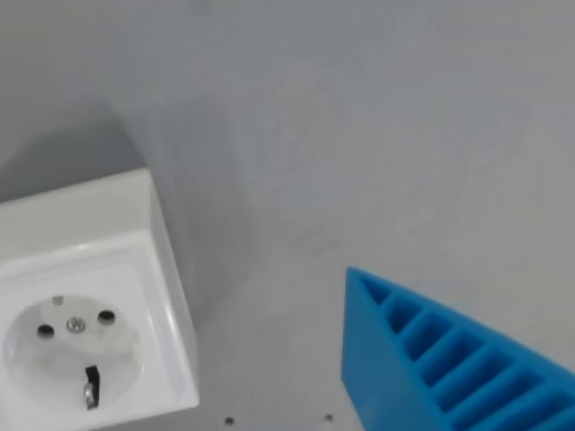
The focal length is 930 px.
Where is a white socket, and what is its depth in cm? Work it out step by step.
Location: (79, 304)
Edge pixels: (41, 193), (99, 427)
Size in the image = √((99 − 41)² + (427 − 193)²) = 241 px
Real size ≈ 7.3 cm
Distance = focal length × real size ÷ size in the image = 930 × 7.3 ÷ 241 = 28.2 cm
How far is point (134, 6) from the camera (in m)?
0.267
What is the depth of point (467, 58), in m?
0.276
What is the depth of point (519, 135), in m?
0.288
